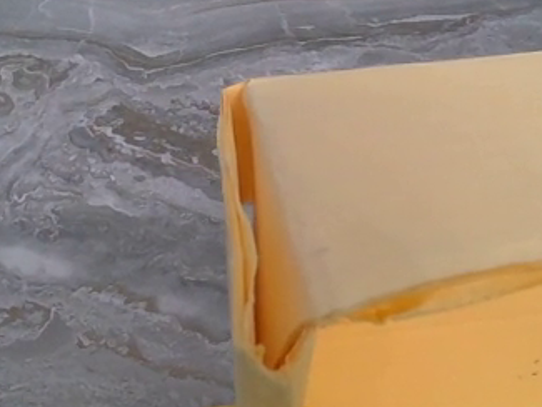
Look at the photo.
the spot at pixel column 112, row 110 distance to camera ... 301 mm
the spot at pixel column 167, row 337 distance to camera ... 218 mm
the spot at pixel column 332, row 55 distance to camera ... 347 mm
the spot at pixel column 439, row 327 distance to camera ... 104 mm
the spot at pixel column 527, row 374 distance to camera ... 115 mm
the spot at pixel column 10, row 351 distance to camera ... 210 mm
